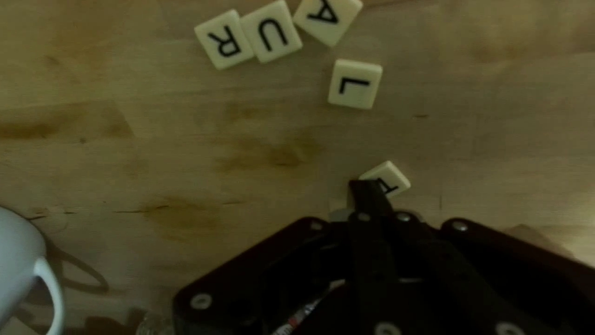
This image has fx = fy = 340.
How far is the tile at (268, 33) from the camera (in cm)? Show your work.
Physical size ≈ 1.8 cm
Endpoints: (250, 42), (292, 23)
Apparent size = √((292 − 250)² + (42 − 23)²) = 46 px
Depth = focal length × physical size ÷ apparent size = 340 × 1.8 ÷ 46 = 13.3 cm
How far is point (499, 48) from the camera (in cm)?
12.5
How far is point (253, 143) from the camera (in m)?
0.170
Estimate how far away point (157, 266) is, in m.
0.260
